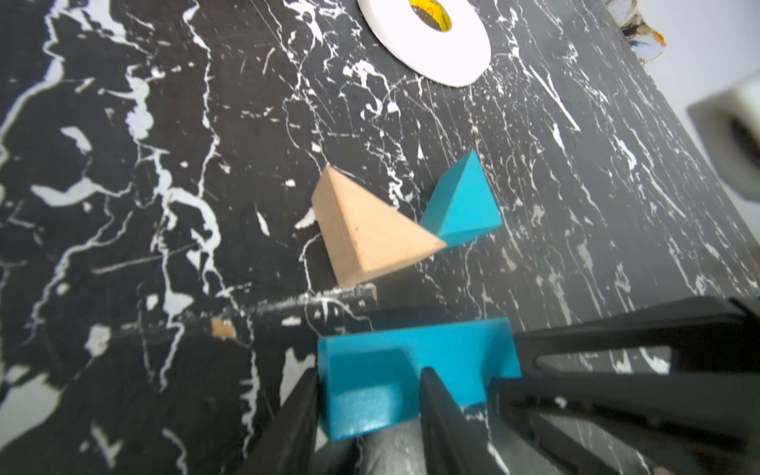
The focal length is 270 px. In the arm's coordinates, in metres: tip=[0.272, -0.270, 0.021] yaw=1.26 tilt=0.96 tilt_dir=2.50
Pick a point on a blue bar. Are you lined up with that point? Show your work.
Blue bar: pixel (411, 350)
Where the gripper would land, going straight down: (372, 381)
Offset right in the picture ~ 0.008 m
Offset up in the picture ~ 0.010 m
Picture right, in the arm's axes = (cos(yaw), sin(yaw)) = (cos(1.26), sin(1.26)) = (0.306, 0.952)
Picture up, in the arm's axes = (-sin(yaw), cos(yaw)) = (-0.952, 0.306)
Move = offset right * picture right + offset up * picture up = 0.008 * (0.306, 0.952) + 0.010 * (-0.952, 0.306) = (-0.007, 0.011) m
Target = tip + move = (0.272, -0.270) + (-0.007, 0.011) = (0.265, -0.259) m
Length of the move = sqrt((-0.007)**2 + 0.011**2) = 0.013 m
Lined up (within 0.02 m)? 0.013 < 0.02, so yes
